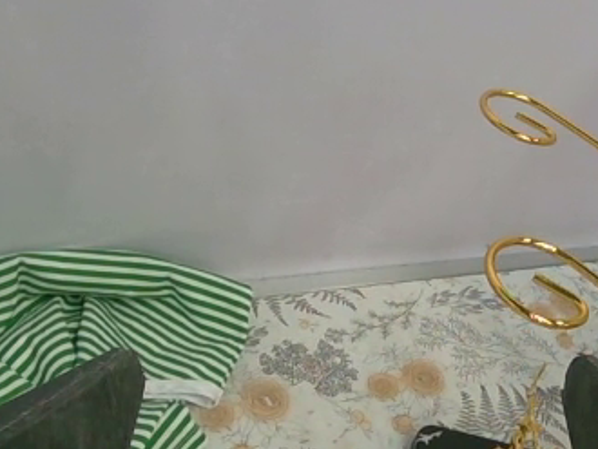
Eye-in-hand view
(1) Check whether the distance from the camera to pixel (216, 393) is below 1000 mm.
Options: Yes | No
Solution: Yes
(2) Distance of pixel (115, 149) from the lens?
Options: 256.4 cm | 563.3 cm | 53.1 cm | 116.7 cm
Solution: 53.1 cm
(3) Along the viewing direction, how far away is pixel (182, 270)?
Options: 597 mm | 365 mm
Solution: 597 mm
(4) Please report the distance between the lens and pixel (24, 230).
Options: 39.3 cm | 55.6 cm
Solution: 55.6 cm
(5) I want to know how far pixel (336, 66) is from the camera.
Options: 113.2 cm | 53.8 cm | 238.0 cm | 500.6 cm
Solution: 53.8 cm
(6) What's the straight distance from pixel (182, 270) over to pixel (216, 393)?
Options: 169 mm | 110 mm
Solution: 110 mm
